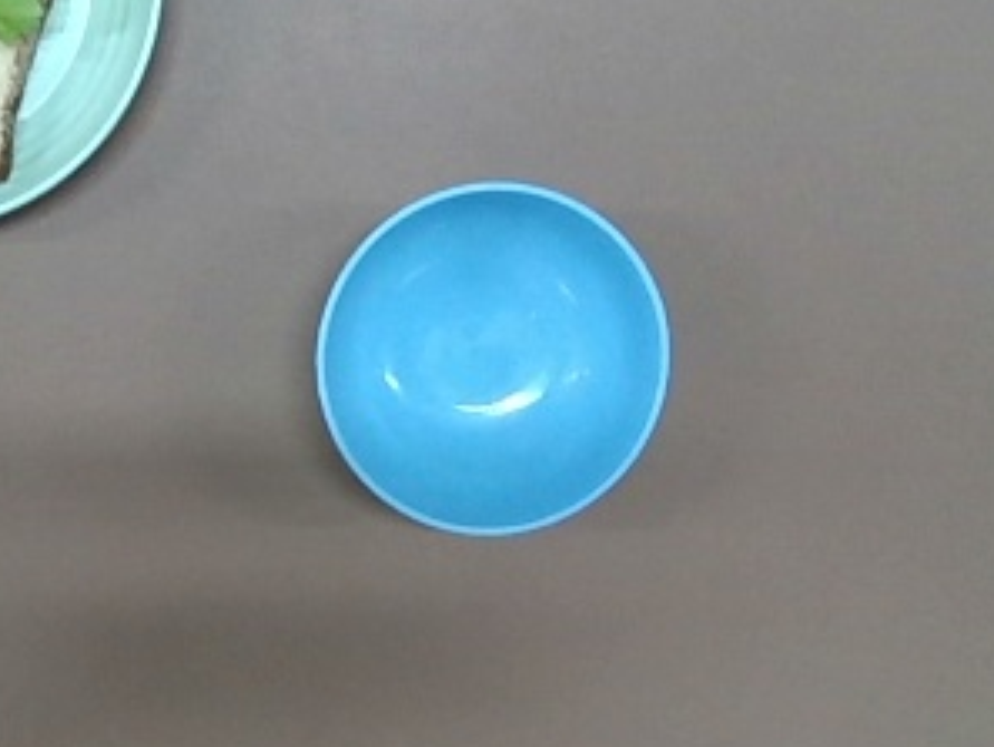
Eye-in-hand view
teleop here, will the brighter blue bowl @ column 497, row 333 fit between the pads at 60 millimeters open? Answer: nope
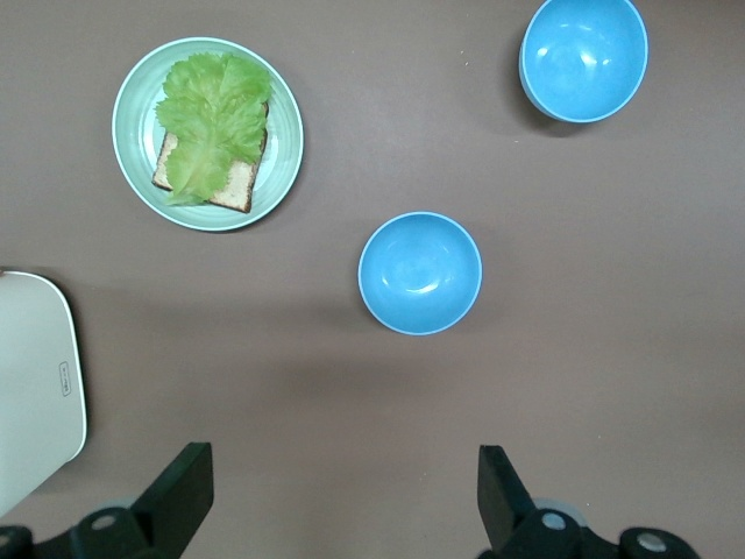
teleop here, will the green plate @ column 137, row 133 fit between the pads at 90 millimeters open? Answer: nope
